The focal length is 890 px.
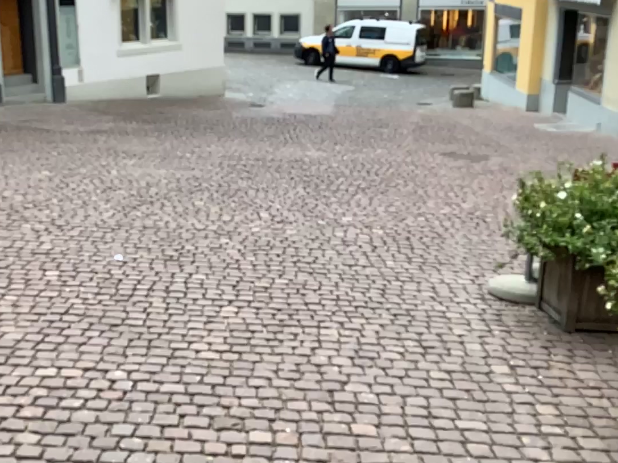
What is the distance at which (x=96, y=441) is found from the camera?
317 cm

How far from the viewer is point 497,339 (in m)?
4.67

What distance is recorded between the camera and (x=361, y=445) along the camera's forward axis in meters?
3.32

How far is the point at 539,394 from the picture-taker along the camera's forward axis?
3955mm

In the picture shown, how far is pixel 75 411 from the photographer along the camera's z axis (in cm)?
339

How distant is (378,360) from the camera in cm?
422

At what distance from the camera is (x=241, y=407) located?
3.58 meters

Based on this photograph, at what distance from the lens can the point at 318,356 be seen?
4225mm

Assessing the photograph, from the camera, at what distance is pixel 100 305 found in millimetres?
4733
